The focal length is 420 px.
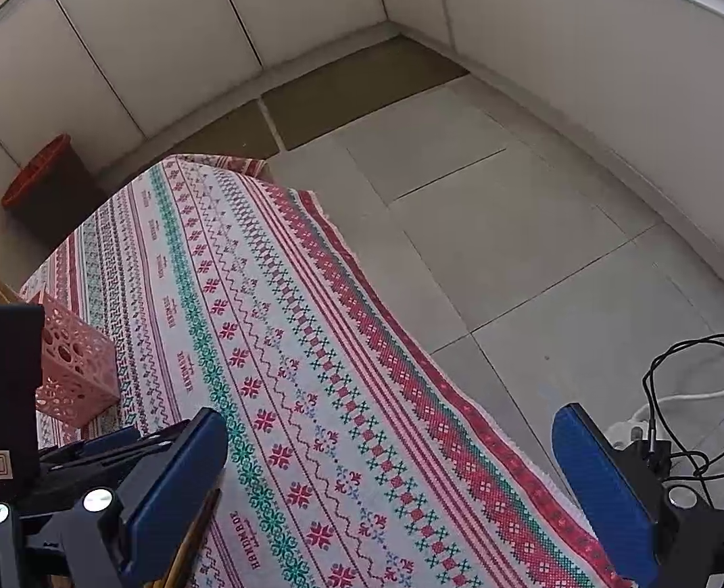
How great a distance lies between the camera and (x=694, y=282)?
0.464 meters

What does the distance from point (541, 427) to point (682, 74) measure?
0.452 m

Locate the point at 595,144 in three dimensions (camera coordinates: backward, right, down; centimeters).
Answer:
(-59.6, 39.2, -25.8)

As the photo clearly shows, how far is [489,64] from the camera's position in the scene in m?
0.733

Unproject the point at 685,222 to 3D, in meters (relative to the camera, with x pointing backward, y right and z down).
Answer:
(-0.462, 0.465, -0.107)

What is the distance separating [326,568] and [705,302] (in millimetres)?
578

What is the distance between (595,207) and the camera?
587 mm

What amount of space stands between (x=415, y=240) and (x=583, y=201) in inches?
11.31

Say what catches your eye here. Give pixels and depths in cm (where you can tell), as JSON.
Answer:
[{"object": "loose chopsticks", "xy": [182, 555]}, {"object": "red bin", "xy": [40, 183], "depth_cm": 76.3}]

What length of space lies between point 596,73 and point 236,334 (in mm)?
570

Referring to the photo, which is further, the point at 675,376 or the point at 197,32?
the point at 197,32

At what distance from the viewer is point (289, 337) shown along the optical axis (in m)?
0.296

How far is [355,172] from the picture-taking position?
0.796 metres

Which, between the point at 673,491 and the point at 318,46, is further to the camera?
the point at 318,46

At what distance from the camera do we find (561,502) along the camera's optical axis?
0.198 metres

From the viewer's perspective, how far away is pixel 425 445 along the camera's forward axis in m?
0.224

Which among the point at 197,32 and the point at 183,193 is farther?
the point at 197,32

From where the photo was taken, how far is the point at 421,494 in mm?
208
